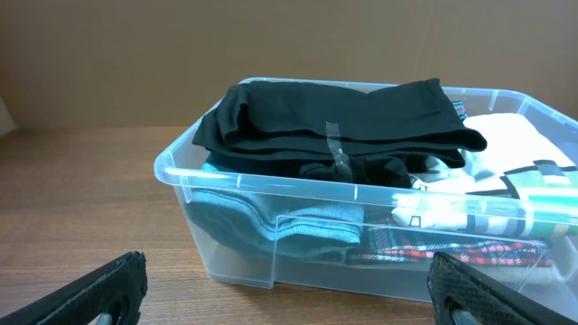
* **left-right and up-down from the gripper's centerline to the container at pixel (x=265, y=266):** left: 2.2 centimetres, then down: 13.0 centimetres
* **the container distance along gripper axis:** 12.7 centimetres
